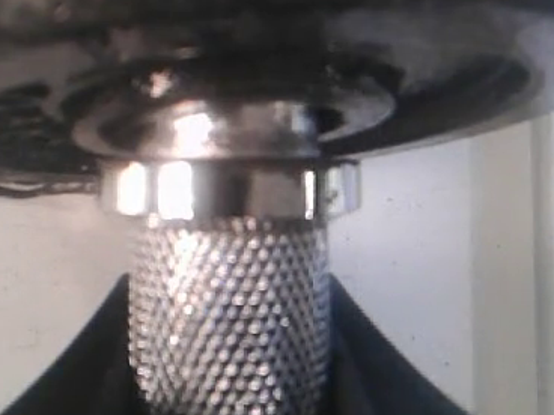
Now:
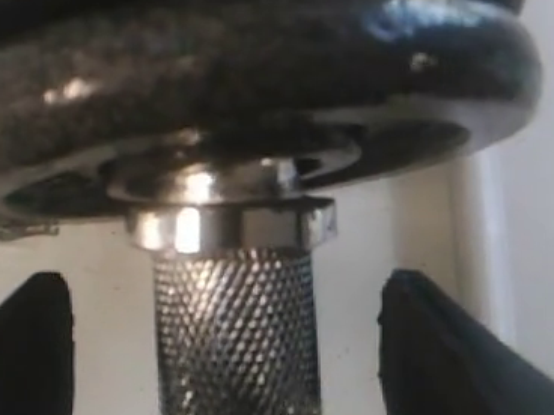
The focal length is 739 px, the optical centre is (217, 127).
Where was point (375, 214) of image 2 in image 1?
[432, 195]
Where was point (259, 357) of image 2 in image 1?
moved
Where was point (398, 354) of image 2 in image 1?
on the gripper
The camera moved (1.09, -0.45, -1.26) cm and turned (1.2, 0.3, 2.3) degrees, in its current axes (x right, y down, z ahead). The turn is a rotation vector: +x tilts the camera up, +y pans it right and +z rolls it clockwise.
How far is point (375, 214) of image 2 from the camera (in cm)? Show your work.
Same point in image 1: (432, 195)
Lens distortion: small
With the camera's turn undone = (432, 195) rotated by (-1.2, -0.3, -2.3) degrees = (431, 202)
Disparity in x = 431 - 375 = 56 px
Pixels from centre = 431 - 217 = 214 px
Depth = (focal length * move right - pixels from centre * move ahead) / disparity = (739 * 1.09 - 214 * (-1.26)) / 56 = (805.51 - (-269.64)) / 56 = 1075.15 / 56 = 19.2 cm
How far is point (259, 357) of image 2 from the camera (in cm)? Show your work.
Same point in image 1: it moved, so can't triangulate
Depth by eye ~ 8.9 cm
